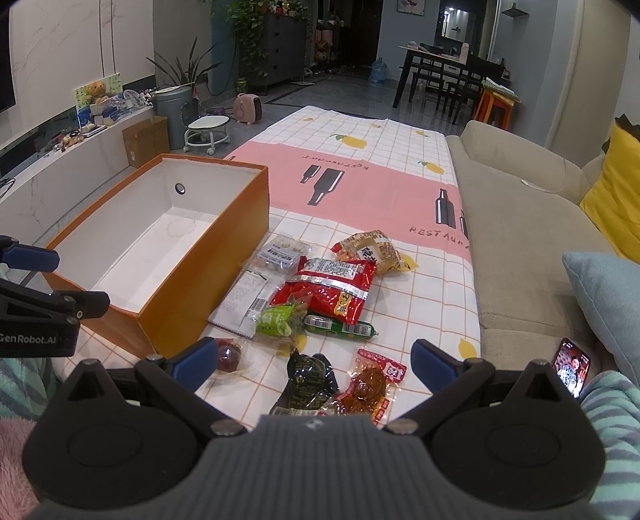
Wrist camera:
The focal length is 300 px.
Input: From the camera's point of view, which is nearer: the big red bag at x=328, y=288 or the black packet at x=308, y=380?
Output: That's the black packet.
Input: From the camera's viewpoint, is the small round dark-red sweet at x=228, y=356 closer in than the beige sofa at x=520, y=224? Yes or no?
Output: yes
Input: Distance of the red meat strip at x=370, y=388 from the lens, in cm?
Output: Roughly 30.1 cm from the viewpoint.
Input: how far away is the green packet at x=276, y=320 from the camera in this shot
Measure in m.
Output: The green packet at x=276, y=320 sits about 0.312 m away.
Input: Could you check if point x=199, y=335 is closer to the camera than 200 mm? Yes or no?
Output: no
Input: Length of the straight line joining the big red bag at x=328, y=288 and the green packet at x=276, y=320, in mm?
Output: ~75 mm
